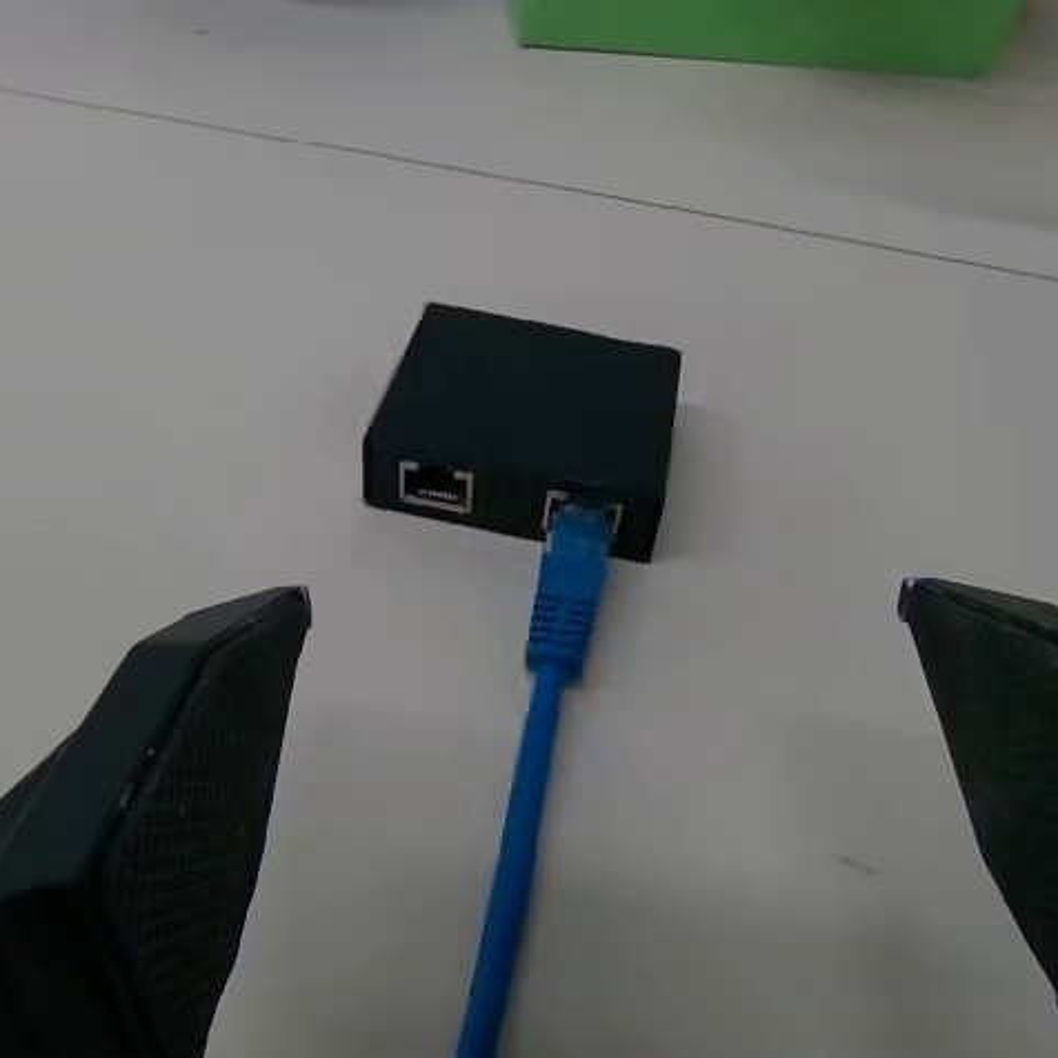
Estimate how far from the lens the small black box is.
Answer: 16.4 centimetres.
the small black box how wide
Answer: 5.4 centimetres.
